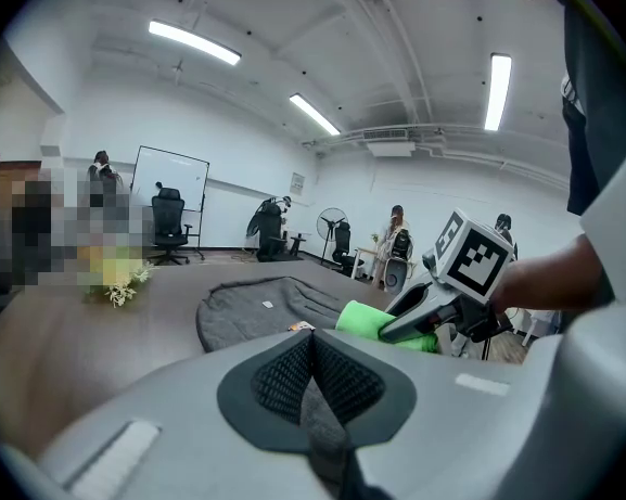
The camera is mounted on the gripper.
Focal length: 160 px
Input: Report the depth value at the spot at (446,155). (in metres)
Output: 2.208 m from the camera.
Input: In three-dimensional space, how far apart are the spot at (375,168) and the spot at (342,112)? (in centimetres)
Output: About 147.5 cm.
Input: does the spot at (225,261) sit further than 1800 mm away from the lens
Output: yes
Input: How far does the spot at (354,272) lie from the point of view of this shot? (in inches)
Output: About 111.3 in from the camera.
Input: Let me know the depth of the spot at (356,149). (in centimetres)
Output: Roughly 378.5 cm from the viewpoint.
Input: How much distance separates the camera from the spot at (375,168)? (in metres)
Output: Its depth is about 3.514 m.
